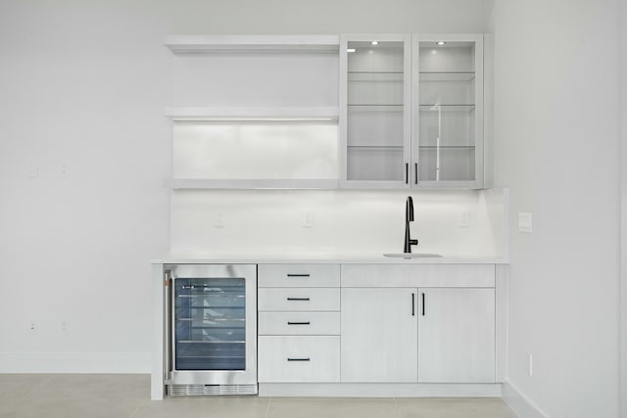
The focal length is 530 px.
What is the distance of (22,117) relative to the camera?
393cm

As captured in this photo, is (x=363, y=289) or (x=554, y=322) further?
(x=363, y=289)

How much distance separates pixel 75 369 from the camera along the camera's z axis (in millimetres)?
3896

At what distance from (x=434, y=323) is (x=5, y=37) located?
368 cm

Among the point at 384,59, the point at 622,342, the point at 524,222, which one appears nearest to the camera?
the point at 622,342

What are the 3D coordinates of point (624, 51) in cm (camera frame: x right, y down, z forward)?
(123, -62, 210)

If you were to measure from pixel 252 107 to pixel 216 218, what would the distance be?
2.85ft

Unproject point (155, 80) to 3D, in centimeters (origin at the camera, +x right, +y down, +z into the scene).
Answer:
(-117, -95, 393)

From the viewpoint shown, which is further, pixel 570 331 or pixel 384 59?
pixel 384 59

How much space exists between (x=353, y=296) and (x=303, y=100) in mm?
1480

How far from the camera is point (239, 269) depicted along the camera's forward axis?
11.0ft

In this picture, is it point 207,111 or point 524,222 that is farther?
point 207,111

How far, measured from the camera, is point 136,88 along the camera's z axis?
3932 millimetres

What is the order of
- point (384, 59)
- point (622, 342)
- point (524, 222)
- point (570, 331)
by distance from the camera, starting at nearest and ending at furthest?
point (622, 342)
point (570, 331)
point (524, 222)
point (384, 59)

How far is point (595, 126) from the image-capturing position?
91.2 inches

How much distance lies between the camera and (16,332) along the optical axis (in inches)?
155

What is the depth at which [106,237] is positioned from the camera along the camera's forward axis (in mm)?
3938

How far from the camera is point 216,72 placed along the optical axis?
3.86 m

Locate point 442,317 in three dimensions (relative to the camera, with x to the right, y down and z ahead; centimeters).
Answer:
(81, 68, 334)

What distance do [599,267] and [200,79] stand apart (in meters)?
2.85

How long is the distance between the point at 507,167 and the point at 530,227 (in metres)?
0.50

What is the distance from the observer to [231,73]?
3.86m

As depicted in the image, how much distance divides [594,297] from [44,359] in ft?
12.0
